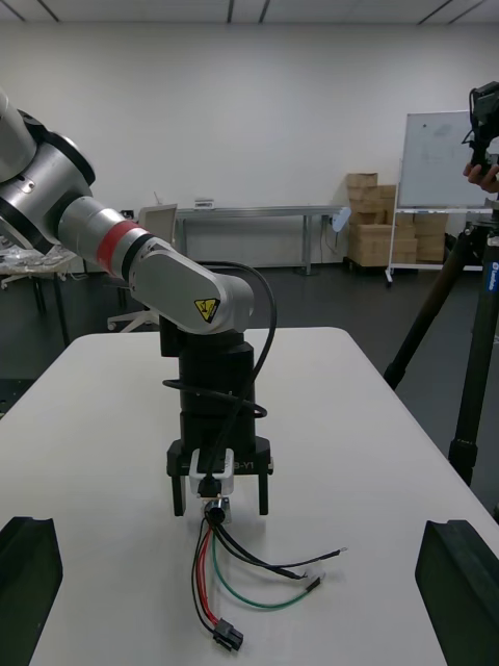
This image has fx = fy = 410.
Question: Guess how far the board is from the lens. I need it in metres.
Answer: The board sits 4.28 m from the camera.

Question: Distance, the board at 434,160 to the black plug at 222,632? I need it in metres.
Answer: As the crow flies, the board at 434,160 to the black plug at 222,632 is 4.88 m.

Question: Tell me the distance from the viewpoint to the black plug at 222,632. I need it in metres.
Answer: The image puts the black plug at 222,632 at a depth of 0.36 m.

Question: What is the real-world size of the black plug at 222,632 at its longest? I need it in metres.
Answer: The estimated length of the black plug at 222,632 is 0.03 m.

